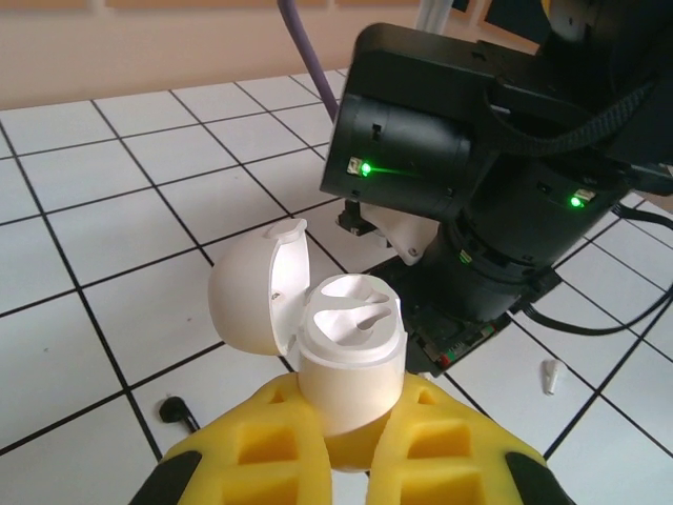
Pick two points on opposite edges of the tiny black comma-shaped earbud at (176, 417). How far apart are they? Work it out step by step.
Real size ~ 1.5 cm
Edge pixels: (167, 423), (189, 409)
Apparent size = sqrt((189 - 167)**2 + (423 - 409)**2) = 26 px
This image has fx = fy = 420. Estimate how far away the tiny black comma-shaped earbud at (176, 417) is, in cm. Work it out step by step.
Depth = focal length * real size / apparent size = 420 * 1.5 / 26 = 24.2 cm
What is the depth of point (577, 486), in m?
0.280
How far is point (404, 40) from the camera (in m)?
0.152
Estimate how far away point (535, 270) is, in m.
0.197
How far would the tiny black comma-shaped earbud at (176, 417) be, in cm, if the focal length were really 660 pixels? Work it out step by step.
Depth = focal length * real size / apparent size = 660 * 1.5 / 26 = 38.1 cm
